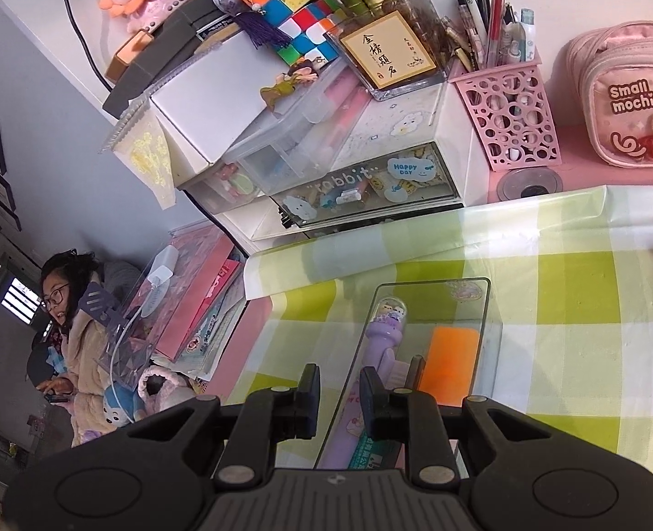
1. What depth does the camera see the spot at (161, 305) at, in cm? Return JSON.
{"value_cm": 50.1}
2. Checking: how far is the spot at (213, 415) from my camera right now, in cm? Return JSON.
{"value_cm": 7.8}
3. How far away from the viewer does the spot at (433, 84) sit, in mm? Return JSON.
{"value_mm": 234}
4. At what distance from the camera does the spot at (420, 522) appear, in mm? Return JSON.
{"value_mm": 41}
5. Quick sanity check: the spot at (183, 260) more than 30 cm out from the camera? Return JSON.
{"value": true}
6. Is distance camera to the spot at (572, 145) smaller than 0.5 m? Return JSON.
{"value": true}
